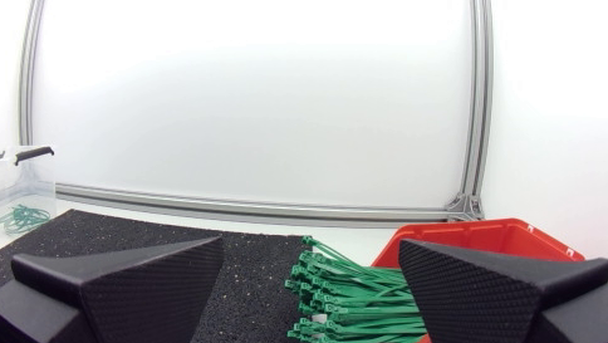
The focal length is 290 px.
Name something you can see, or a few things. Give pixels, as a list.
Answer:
- cable ties (346, 312)

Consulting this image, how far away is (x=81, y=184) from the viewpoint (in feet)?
2.181

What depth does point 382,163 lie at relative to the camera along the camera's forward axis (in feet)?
2.046

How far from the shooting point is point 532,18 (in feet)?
1.148

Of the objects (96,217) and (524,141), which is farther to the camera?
(96,217)

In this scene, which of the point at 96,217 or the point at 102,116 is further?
the point at 102,116

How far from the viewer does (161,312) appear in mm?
62

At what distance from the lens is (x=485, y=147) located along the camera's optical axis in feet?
1.828

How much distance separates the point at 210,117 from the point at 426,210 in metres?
0.542

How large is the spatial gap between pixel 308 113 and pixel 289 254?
0.992 feet

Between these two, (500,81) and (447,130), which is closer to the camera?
(500,81)

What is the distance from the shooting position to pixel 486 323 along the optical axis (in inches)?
1.91

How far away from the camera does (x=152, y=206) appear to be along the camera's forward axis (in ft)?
2.034

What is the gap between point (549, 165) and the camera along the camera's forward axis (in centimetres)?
35.2

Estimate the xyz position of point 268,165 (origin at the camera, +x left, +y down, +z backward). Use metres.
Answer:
(0.080, -0.014, -0.633)

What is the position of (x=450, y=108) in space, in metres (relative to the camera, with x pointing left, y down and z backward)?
(-0.337, -0.146, -0.588)

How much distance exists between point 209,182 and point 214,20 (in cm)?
37.9

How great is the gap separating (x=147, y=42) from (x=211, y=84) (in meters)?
0.220
